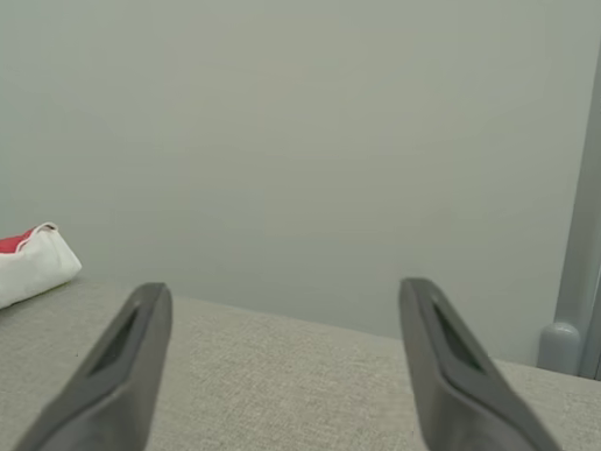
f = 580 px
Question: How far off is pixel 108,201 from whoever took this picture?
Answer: It's 81.8 cm away.

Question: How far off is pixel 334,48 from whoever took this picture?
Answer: It's 62.5 cm away.

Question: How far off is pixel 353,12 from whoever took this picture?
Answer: It's 60.6 cm away.

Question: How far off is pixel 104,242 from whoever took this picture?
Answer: It's 85.1 cm away.

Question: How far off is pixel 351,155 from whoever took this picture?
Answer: It's 65.9 cm away.

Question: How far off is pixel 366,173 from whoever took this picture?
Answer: It's 65.8 cm away.

